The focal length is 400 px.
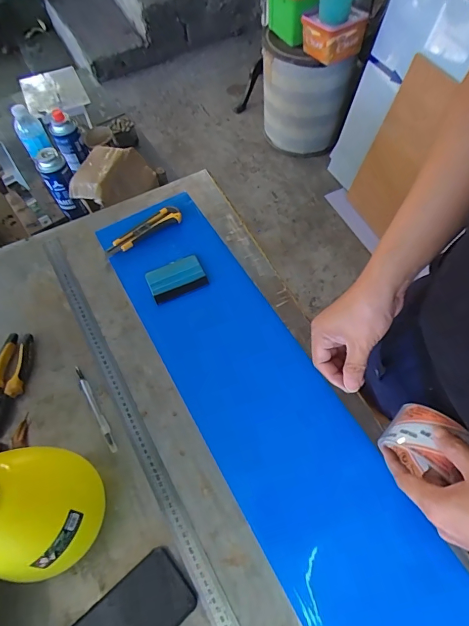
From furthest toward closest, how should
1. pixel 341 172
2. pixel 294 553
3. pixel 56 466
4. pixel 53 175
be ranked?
1. pixel 341 172
2. pixel 53 175
3. pixel 294 553
4. pixel 56 466

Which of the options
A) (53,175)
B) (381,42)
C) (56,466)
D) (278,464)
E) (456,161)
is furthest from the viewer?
(381,42)

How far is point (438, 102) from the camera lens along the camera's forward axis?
4.629 feet

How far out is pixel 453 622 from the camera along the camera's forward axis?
0.506 metres

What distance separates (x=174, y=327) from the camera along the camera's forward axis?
661 millimetres

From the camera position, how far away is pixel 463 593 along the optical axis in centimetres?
52.3

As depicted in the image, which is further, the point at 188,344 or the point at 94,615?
the point at 188,344

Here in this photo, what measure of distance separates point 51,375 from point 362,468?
517mm

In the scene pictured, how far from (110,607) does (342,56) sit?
1.779 metres

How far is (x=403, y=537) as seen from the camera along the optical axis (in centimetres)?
58.2

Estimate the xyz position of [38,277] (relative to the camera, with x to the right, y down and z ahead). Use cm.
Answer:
(-35.3, -6.4, 72.0)

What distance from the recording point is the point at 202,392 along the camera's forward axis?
652mm

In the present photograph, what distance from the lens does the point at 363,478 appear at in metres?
0.633

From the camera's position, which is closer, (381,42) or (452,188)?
(452,188)

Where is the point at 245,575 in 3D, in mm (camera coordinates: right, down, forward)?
(13, 319, 486)

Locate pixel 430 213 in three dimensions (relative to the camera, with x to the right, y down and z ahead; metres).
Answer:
(0.194, -0.098, 0.395)

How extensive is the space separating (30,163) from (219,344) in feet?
2.846

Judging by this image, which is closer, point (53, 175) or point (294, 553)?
point (294, 553)

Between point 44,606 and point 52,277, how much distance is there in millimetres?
493

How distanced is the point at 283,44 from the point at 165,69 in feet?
3.191

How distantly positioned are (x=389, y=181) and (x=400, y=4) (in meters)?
0.580

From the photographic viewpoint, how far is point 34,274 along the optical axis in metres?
0.722

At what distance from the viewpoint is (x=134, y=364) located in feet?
2.074
